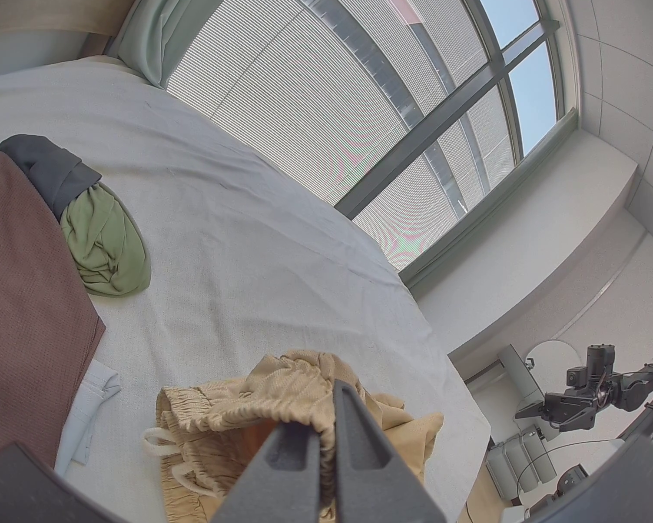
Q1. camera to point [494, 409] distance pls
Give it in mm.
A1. 1776

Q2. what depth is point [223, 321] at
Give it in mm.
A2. 273

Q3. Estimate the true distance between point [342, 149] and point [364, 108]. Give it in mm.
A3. 274

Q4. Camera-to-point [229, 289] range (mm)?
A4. 318

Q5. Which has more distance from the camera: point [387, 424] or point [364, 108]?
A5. point [364, 108]

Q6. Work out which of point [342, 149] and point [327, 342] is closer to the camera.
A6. point [327, 342]

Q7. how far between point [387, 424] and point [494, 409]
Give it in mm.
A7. 2648

